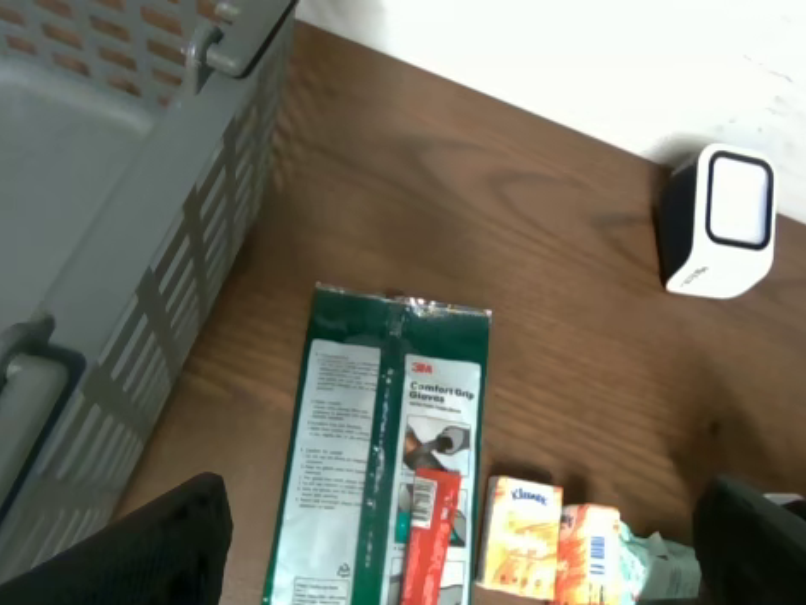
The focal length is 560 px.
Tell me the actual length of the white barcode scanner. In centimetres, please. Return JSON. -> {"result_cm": 14.2}
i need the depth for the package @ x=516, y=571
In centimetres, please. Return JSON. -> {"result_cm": 37.1}
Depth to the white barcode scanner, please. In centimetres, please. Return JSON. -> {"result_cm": 49.0}
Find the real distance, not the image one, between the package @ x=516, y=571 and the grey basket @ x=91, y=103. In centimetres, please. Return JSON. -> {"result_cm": 45.5}
